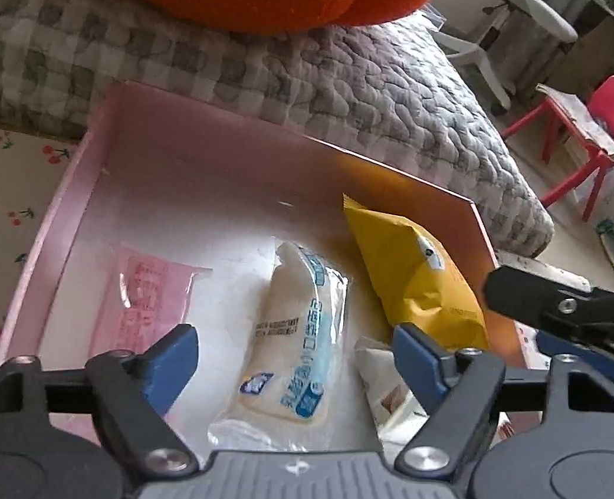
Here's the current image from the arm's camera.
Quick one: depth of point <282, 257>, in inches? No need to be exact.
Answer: around 9 inches
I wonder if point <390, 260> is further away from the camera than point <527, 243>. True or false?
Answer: false
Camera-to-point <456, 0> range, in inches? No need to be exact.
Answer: around 73 inches
